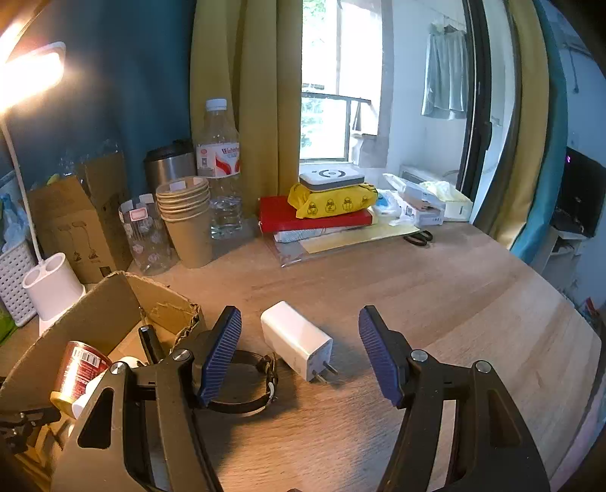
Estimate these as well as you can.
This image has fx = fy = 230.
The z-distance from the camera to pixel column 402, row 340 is 84 millimetres.
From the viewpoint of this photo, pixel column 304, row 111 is 1894 millimetres away.
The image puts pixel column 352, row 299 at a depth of 258 millimetres.
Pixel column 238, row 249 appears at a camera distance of 348 millimetres.
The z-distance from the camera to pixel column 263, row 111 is 331 millimetres.
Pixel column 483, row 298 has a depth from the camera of 237 millimetres.
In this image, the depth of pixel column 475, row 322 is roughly 208 millimetres.
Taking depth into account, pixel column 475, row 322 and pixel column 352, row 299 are 158 millimetres apart.
